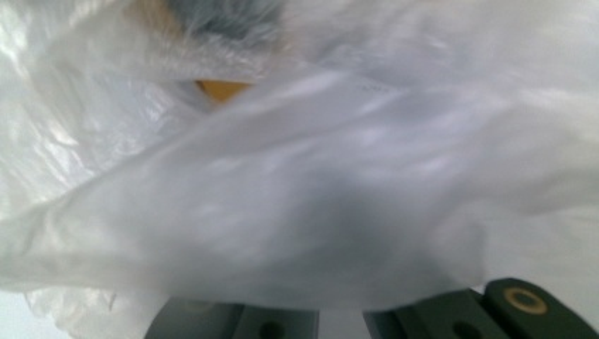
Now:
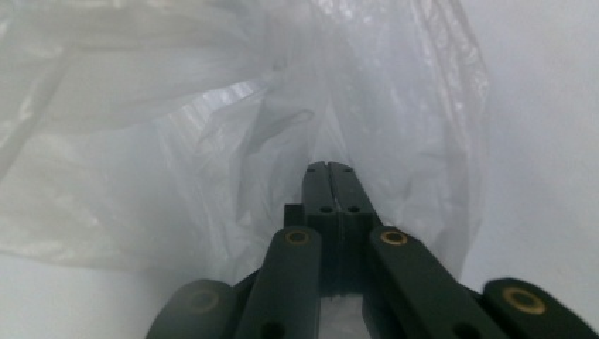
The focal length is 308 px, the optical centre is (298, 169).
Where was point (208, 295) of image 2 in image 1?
on the gripper
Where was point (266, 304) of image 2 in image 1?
on the gripper
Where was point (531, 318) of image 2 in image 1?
on the gripper
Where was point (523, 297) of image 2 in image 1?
on the gripper
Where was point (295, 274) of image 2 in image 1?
on the gripper
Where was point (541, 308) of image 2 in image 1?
on the gripper
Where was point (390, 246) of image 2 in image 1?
on the gripper
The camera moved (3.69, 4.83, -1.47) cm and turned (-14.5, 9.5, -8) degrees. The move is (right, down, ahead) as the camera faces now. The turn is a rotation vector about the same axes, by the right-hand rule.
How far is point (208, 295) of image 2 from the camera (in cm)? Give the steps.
Match in image 1: it moves with the camera, so can't triangulate
Depth ≈ 5.7 cm
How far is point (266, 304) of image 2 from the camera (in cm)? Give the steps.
Match in image 1: it moves with the camera, so can't triangulate
Depth ≈ 5.3 cm
